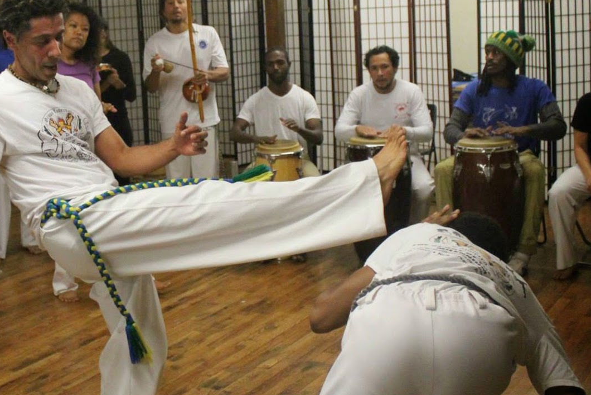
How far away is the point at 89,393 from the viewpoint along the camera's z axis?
3.91m

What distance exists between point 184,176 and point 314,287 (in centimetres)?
134

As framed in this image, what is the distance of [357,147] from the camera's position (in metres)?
5.34

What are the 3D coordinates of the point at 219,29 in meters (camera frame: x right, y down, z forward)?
(-0.74, -1.63, 8.99)

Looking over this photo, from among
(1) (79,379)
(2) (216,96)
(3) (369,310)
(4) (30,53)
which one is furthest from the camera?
(2) (216,96)

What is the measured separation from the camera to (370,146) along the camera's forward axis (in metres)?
5.27

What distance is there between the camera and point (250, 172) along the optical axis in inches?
112

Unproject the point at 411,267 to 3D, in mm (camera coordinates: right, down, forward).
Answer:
(293, 176, 2323)

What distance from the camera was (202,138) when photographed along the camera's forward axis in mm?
2989

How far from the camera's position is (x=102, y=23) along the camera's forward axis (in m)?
5.02

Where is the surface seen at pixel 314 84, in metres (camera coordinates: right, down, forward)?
(0.16, -0.98, 7.99)

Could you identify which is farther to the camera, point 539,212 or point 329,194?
point 539,212

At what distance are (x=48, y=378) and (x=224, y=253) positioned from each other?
1796 millimetres

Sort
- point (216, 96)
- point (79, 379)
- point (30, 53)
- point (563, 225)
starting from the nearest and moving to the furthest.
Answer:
point (30, 53) < point (79, 379) < point (563, 225) < point (216, 96)

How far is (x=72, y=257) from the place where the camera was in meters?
2.71

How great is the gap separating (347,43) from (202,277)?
3136 millimetres

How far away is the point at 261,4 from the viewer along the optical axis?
808 centimetres

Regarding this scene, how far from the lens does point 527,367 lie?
241cm

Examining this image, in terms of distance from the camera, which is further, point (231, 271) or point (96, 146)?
point (231, 271)

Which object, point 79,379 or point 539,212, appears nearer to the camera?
point 79,379

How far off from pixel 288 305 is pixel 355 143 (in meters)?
1.05

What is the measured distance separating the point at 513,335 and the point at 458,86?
5.50 m

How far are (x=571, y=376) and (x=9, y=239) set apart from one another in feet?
16.8
